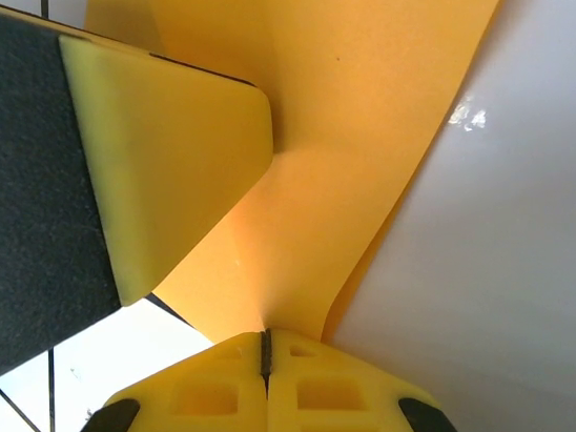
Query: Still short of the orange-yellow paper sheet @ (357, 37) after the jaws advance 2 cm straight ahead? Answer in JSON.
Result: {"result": false}
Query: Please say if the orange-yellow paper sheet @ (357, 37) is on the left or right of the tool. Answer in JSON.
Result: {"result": "right"}
